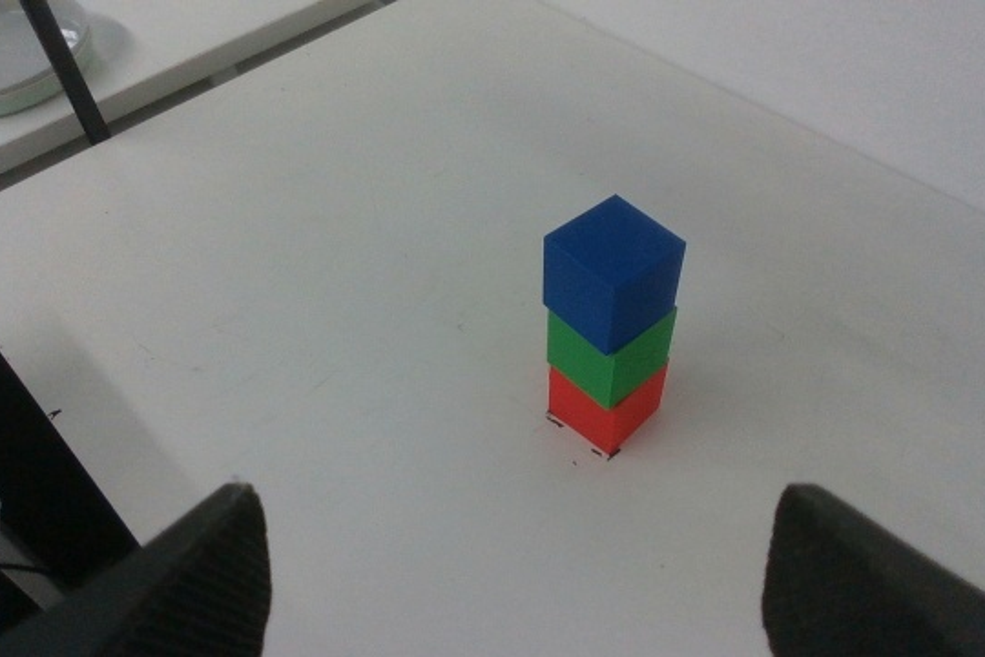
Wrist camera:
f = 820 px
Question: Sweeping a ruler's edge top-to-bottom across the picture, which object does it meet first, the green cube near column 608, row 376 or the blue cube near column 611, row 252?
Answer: the blue cube

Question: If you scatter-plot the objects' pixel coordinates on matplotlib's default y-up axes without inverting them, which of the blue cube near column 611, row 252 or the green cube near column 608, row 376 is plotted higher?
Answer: the green cube

